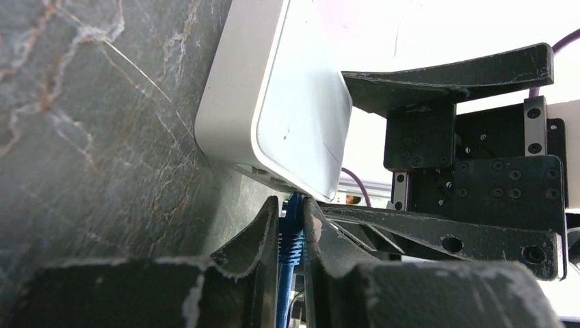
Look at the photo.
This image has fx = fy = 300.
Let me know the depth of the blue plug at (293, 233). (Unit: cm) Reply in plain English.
Along the camera's viewing axis, the blue plug at (293, 233) is 13.5 centimeters out.
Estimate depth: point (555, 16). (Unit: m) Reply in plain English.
From the lens, point (555, 16) is about 0.408 meters away.
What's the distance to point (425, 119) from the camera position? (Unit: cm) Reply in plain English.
The z-distance from the camera to point (425, 119) is 20.1 centimeters.
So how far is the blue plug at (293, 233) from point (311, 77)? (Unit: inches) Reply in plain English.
The 3D distance between the blue plug at (293, 233) and point (311, 77) comes to 2.7 inches.
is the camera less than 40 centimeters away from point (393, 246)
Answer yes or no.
Yes.
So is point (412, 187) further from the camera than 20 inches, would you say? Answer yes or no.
No.
